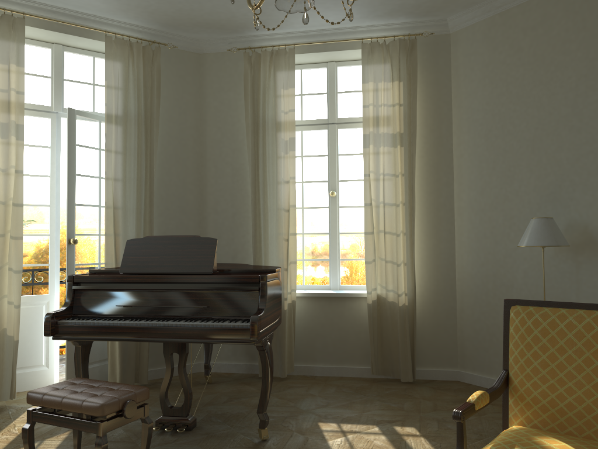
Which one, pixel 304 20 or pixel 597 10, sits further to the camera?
pixel 597 10

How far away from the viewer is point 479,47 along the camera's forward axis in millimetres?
4987

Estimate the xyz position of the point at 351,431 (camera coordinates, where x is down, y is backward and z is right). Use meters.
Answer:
(1.50, -3.77, 0.38)

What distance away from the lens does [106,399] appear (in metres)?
2.71

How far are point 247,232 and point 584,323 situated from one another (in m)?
3.83

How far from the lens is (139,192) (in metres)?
5.14

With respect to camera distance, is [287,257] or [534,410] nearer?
[534,410]

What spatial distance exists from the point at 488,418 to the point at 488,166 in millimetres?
2246

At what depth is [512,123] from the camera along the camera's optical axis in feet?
15.4

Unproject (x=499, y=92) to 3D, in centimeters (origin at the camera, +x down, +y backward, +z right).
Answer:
(-123, -480, 186)

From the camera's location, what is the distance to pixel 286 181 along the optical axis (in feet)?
17.3

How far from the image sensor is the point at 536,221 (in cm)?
407

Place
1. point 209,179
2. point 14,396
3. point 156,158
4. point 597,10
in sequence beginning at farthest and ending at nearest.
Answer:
point 209,179 → point 156,158 → point 14,396 → point 597,10

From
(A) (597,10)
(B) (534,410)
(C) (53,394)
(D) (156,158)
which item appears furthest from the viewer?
(D) (156,158)

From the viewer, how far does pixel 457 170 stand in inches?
204

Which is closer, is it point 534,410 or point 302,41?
point 534,410

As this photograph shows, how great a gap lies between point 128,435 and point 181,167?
9.27ft

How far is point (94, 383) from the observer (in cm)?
302

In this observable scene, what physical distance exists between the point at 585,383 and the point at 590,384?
0.06 ft

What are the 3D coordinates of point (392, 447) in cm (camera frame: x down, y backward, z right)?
(149, -346, 62)

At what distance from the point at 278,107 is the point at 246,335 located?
9.31 ft

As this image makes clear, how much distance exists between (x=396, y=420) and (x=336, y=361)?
4.64 feet

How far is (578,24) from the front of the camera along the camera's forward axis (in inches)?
166
